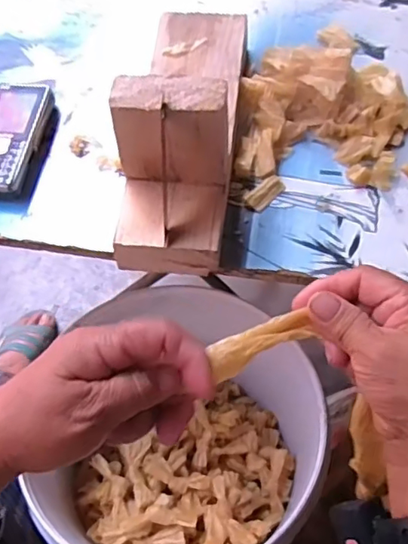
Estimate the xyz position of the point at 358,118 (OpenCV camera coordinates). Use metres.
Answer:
(0.137, -0.131, 0.512)

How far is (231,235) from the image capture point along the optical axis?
47.3 cm

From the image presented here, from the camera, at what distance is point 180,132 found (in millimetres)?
414

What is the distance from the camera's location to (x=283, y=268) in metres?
0.449

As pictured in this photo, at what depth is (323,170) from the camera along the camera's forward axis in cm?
50.3

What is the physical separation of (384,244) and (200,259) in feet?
0.506

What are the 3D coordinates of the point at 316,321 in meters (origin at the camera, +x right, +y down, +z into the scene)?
(0.067, 0.031, 0.320)

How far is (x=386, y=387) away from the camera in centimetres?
28.0

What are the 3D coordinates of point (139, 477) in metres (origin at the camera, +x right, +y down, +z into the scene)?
(-0.074, 0.239, 0.591)

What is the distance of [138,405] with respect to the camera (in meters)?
0.271

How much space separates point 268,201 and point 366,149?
0.099 metres

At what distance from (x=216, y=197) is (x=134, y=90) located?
9.8cm

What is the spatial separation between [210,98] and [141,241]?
0.112 meters

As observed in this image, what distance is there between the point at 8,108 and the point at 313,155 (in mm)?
286

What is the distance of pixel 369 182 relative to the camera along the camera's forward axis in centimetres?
49.0

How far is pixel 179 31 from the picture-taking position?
555 mm

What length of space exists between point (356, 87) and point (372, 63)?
0.053 meters

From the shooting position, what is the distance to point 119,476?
0.594 meters
